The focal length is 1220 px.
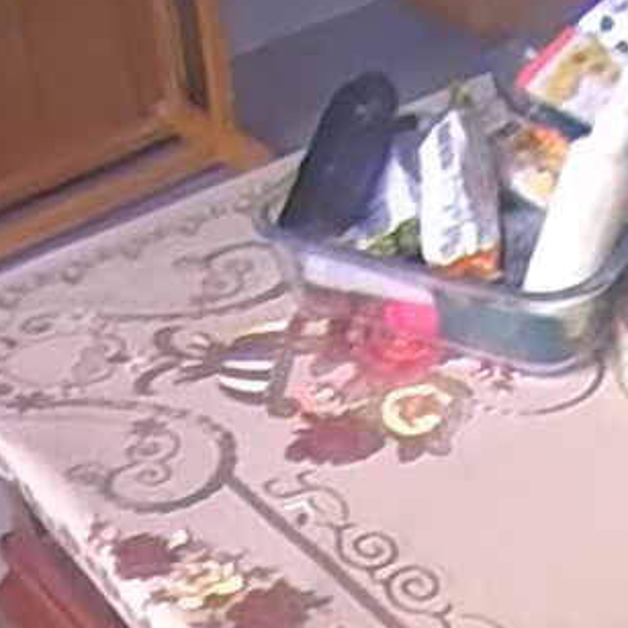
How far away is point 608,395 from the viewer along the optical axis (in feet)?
2.03

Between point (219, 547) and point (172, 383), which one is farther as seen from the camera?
point (172, 383)

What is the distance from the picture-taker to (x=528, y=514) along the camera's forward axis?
1.812ft

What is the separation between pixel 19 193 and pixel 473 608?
5.031 feet

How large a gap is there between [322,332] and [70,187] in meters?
1.33

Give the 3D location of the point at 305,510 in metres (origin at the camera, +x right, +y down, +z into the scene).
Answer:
(-0.004, 0.093, 0.576)

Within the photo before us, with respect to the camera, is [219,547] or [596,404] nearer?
[219,547]

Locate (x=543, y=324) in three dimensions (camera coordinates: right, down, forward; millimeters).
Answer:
(121, 5, 640)

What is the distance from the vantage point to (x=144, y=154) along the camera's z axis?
196.8 cm

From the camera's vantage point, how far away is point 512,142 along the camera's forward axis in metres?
0.68

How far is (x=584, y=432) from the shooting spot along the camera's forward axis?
23.49 inches

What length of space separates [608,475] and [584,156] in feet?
0.51

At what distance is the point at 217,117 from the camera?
2019mm

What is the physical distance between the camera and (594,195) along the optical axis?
59.1 centimetres

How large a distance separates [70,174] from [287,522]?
56.48 inches

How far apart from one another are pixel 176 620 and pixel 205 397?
16.6cm

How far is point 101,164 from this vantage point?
75.81 inches

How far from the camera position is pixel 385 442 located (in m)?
0.61

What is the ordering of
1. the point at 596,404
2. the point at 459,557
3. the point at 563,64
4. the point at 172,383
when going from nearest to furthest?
the point at 459,557
the point at 596,404
the point at 172,383
the point at 563,64

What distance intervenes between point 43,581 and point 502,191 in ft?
1.30

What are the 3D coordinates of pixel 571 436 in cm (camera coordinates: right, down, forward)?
(12.8, 6.1, 59.6)

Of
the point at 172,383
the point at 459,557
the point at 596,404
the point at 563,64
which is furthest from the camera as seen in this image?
the point at 563,64
